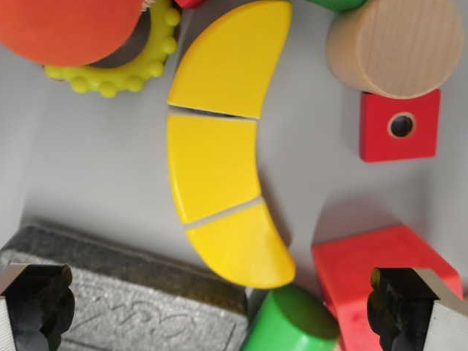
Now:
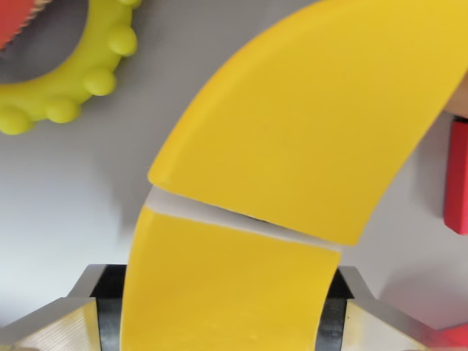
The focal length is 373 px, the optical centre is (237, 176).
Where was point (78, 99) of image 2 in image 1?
[143, 78]
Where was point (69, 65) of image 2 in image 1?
[140, 59]
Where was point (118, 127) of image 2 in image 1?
[162, 96]
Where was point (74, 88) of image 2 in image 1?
[142, 71]
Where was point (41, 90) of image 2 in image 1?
[124, 72]
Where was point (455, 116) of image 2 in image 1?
[362, 91]
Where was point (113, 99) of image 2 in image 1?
[159, 80]
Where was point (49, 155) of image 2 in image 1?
[120, 113]
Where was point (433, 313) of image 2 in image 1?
[357, 219]
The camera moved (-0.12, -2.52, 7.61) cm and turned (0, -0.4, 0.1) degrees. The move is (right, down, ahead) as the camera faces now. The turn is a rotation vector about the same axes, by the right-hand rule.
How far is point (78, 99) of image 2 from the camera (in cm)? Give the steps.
In image 1: (143, 78)
Lens distortion: small
Corrected for the turn = (143, 78) rotated by (0, 0.4, -0.1) degrees = (146, 78)
Shift in x = 146 − 78 = 68 px
Pixels from centre = 146 − 237 = -91 px
Depth = (focal length × move right − pixels from centre × move ahead) ÷ shift = (373 × (-0.12) − (-91) × 7.61) ÷ 68 = (-44.76 − (-692.51)) ÷ 68 = 647.75 ÷ 68 = 9.5 cm
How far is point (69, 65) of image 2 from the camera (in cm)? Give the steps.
In image 1: (140, 59)
Lens distortion: small
Corrected for the turn = (140, 59) rotated by (0, 0.4, -0.1) degrees = (143, 59)
Shift in x = 143 − 69 = 74 px
Pixels from centre = 143 − 237 = -94 px
Depth = (focal length × move right − pixels from centre × move ahead) ÷ shift = (373 × (-0.12) − (-94) × 7.61) ÷ 74 = (-44.76 − (-715.34)) ÷ 74 = 670.58 ÷ 74 = 9.1 cm
